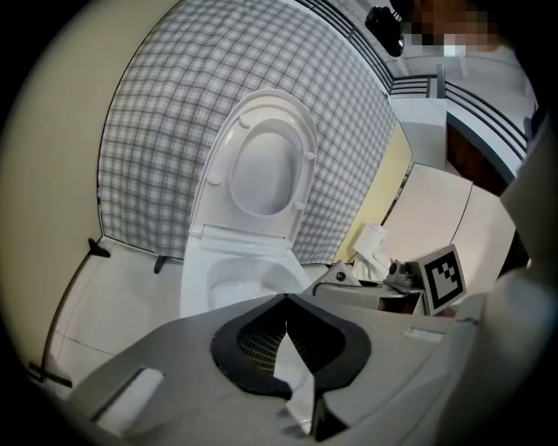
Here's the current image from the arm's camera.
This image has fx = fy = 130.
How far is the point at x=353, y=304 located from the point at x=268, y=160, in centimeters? roughly 46.4 centimeters
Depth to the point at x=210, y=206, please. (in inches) roughly 14.1 inches
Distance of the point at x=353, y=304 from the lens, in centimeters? roughly 12.7 centimeters
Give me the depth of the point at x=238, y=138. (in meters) roughly 0.323 meters
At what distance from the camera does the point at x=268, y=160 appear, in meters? roughly 0.440 meters
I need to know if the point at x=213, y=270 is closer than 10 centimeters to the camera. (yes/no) no
